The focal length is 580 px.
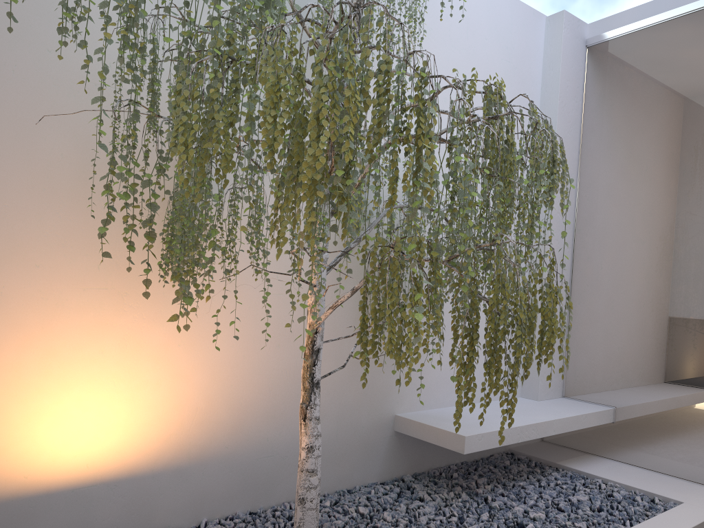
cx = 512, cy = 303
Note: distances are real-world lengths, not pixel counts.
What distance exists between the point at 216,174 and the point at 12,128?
1.11 metres

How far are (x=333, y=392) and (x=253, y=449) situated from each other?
1.69ft

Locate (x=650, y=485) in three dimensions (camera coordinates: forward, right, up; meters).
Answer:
(3.73, 0.90, -1.17)

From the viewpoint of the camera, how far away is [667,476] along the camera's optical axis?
3920 mm

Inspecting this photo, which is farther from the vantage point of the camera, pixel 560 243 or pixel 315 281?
pixel 560 243

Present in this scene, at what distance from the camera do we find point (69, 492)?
2498 mm

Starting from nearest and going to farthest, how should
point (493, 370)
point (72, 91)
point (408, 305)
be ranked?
point (408, 305) → point (493, 370) → point (72, 91)

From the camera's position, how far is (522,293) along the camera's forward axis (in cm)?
213

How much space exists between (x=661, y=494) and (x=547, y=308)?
1.93 m

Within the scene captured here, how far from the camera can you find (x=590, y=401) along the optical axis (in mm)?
4409

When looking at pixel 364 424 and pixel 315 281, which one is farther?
pixel 364 424

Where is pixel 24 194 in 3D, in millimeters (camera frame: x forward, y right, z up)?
(2338, -1992, 438)

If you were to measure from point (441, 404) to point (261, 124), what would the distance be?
2.61 m

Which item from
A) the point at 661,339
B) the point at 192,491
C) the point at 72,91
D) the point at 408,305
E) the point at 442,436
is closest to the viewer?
the point at 408,305

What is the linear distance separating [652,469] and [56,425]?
3.37 meters

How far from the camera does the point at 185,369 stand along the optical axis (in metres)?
2.80

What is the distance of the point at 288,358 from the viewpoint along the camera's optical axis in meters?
3.16

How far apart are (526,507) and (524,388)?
1300 mm

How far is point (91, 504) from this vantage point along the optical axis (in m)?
2.56

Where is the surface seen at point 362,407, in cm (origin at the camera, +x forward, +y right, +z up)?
(352, -91, -63)

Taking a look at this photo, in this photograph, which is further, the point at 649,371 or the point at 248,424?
the point at 649,371

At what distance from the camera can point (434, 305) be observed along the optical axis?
211 cm

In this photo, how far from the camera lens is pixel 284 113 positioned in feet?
5.27
